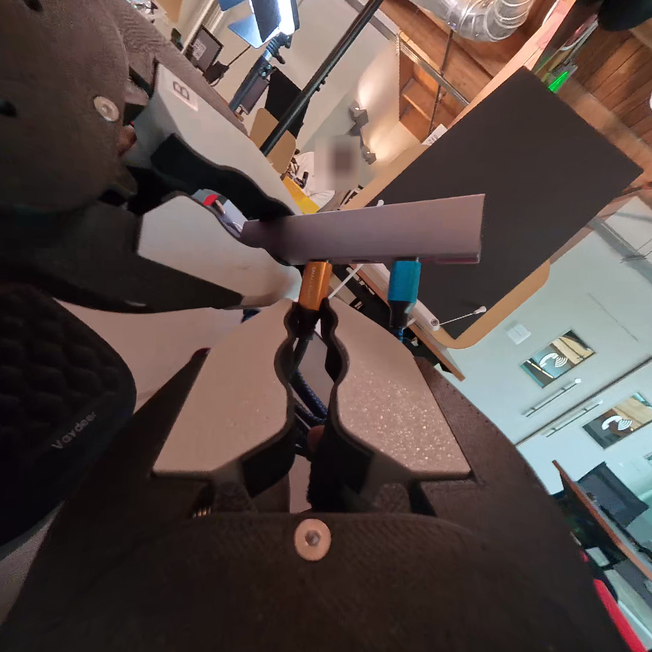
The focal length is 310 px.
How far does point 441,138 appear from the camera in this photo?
581mm

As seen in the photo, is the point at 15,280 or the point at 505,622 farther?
the point at 15,280

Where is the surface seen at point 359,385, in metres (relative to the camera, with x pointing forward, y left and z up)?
(0.085, -0.009, -0.016)

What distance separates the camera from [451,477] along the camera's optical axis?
65mm

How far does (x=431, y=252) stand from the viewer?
0.372 ft

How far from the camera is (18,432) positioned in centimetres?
12.6

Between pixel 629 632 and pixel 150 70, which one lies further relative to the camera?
pixel 629 632

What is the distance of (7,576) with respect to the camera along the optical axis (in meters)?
0.11

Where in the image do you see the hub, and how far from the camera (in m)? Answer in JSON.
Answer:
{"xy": [375, 228], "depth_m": 0.124}

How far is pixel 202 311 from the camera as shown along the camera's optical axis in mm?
333

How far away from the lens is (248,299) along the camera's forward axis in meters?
0.12

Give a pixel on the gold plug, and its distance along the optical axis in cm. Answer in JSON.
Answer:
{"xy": [314, 285], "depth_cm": 12.8}

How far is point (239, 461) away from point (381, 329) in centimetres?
6.3

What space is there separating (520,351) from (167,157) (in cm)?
522.5

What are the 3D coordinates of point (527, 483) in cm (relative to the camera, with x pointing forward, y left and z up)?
(6.5, -4.0, -3.1)

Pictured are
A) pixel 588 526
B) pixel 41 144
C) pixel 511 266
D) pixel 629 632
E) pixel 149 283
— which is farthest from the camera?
pixel 588 526

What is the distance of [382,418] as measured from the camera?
7.6cm

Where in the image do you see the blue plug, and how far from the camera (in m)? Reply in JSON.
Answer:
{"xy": [403, 281], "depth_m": 0.118}

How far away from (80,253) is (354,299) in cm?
224.3

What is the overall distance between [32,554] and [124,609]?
0.422 ft
